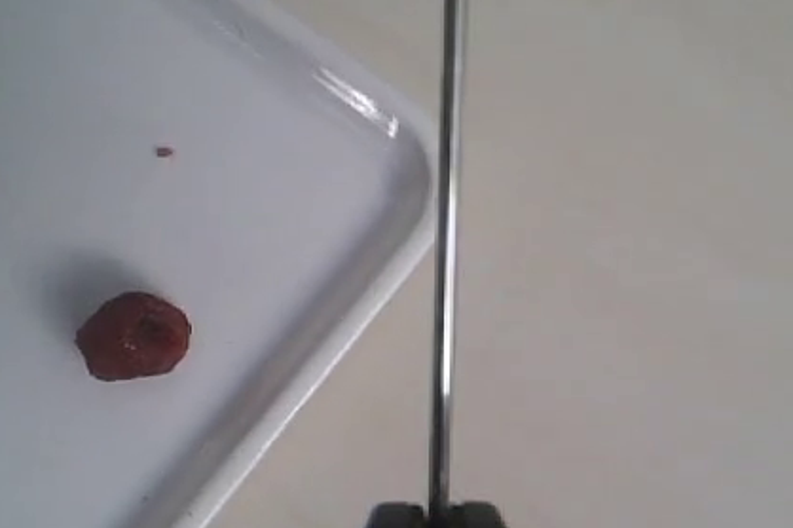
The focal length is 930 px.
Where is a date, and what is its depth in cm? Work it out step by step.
Pixel: (133, 333)
Edge pixels: (83, 361), (185, 314)
Span in the image = √((185 − 83)² + (361 − 314)²) = 112 px
True span ≈ 2.8 cm
Depth = focal length × true span / span in the image = 930 × 2.8 / 112 = 23.2 cm
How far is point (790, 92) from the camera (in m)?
0.270
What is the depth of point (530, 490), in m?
0.249
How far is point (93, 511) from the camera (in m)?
0.255
